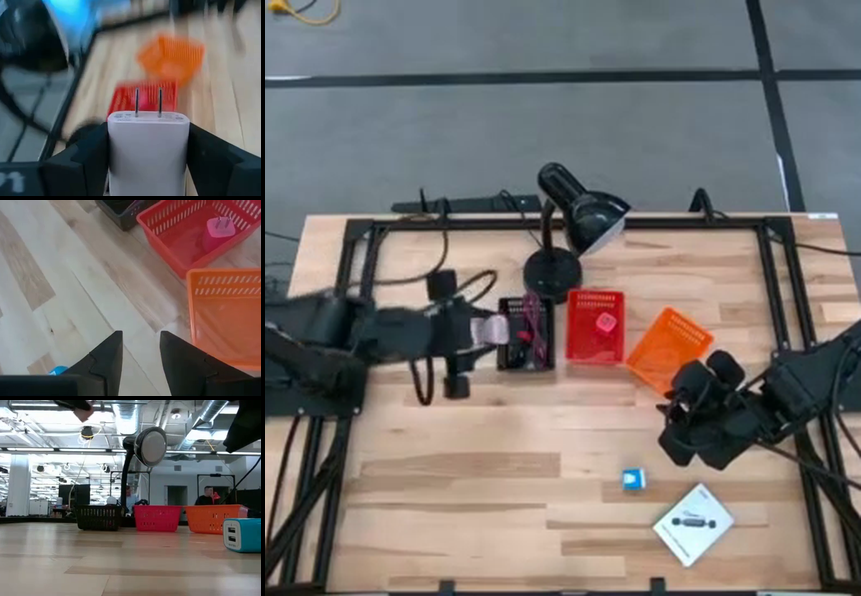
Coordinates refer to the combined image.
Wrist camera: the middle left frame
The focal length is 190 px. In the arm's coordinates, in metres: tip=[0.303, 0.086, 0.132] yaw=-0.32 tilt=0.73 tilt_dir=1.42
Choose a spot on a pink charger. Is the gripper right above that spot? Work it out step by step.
Pink charger: pixel (217, 229)
Where the gripper would land: (148, 359)
Gap right in the image ≈ 0.104 m
Gap up in the image ≈ 0.172 m
Image right, in the arm's axes = (cos(yaw), sin(yaw)) = (cos(-0.32), sin(-0.32)) = (0.949, -0.315)
Image up, in the arm's axes = (-sin(yaw), cos(yaw)) = (0.315, 0.949)
Move = gap right × image right + gap up × image up = 0.104 × (0.949, -0.315) + 0.172 × (0.315, 0.949) = (0.153, 0.130) m
Target = tip + move = (0.303, 0.086) + (0.153, 0.130) = (0.456, 0.216) m
Length of the move = √(0.153² + 0.130²) = 0.201 m
Lined up (within 0.02 m)? 0.201 ≥ 0.02, so no
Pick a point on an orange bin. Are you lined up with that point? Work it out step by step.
Orange bin: pixel (250, 316)
Where the gripper would land: (148, 359)
Gap right in the image ≈ 0.139 m
Gap up in the image ≈ 0.054 m
Image right, in the arm's axes = (cos(yaw), sin(yaw)) = (cos(-0.32), sin(-0.32)) = (0.949, -0.315)
Image up, in the arm's axes = (-sin(yaw), cos(yaw)) = (0.315, 0.949)
Move = gap right × image right + gap up × image up = 0.139 × (0.949, -0.315) + 0.054 × (0.315, 0.949) = (0.149, 0.007) m
Target = tip + move = (0.303, 0.086) + (0.149, 0.007) = (0.452, 0.093) m
Length of the move = √(0.149² + 0.007²) = 0.149 m
Lined up (within 0.02 m)? 0.149 ≥ 0.02, so no
